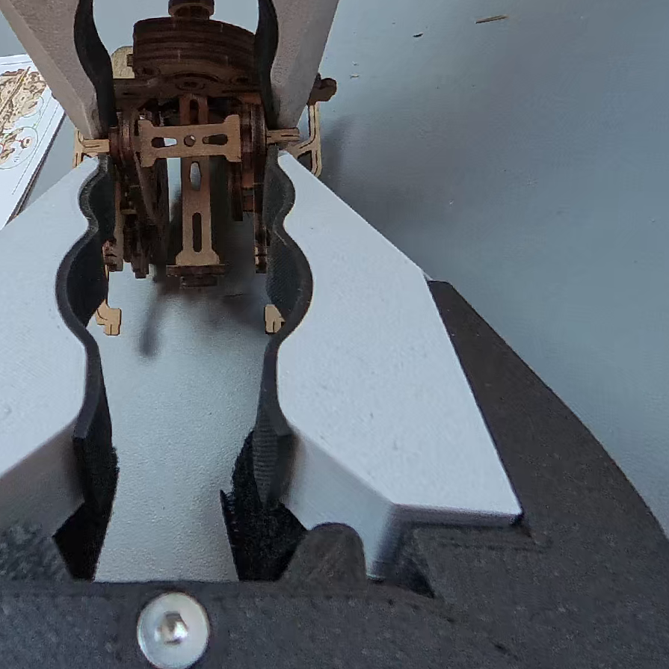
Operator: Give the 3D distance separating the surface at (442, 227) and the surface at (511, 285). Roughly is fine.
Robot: 1 inch
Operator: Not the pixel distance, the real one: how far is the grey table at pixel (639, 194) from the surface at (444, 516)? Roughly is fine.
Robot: 5 inches
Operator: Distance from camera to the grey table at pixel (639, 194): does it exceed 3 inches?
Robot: yes
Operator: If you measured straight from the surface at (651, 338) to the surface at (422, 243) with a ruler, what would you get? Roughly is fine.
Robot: 2 inches
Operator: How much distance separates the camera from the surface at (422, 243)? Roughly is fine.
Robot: 7 inches
